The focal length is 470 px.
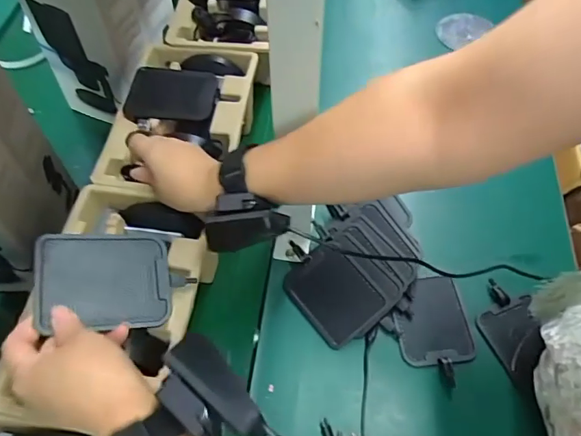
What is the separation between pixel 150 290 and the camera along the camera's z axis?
0.385 metres

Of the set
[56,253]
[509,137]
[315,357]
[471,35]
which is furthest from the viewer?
[471,35]

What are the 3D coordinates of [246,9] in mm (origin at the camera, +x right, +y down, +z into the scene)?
(-59, -279, 637)

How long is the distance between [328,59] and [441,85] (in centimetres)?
47.4

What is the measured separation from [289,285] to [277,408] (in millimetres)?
132

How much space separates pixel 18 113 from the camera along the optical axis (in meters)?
0.468

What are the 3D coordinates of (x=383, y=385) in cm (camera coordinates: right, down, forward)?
(9.4, 16.9, 47.2)

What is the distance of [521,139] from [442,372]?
0.283 metres

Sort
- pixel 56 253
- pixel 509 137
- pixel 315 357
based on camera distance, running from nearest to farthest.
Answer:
pixel 509 137 < pixel 56 253 < pixel 315 357

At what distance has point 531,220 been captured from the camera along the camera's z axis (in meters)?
0.530

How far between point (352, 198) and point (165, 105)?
0.289 m

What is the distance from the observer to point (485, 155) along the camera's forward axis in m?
0.285

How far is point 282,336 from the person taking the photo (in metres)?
0.499

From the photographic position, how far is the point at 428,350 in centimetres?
48.9

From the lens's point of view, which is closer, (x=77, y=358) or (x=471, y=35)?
(x=77, y=358)

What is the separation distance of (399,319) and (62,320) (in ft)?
1.081

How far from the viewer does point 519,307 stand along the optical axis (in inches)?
20.07

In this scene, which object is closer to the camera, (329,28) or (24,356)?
(24,356)

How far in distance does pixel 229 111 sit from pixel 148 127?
3.61 inches

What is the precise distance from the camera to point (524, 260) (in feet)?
1.770

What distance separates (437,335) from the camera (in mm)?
497

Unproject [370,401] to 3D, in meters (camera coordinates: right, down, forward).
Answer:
(0.080, 0.182, 0.463)
